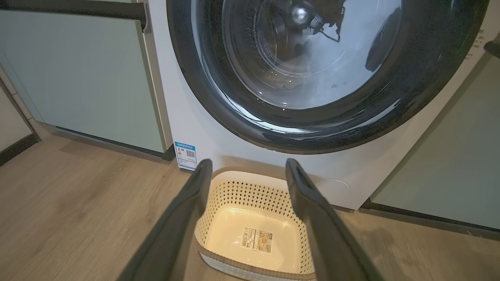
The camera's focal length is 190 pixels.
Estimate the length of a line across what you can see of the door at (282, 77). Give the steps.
Real size ≈ 45.4 cm
Opposite edges: (184, 77), (451, 77)
Apparent size = 451 - 184 = 267 px
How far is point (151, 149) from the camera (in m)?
0.627
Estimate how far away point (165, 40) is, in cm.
39.0
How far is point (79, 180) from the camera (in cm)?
62.4
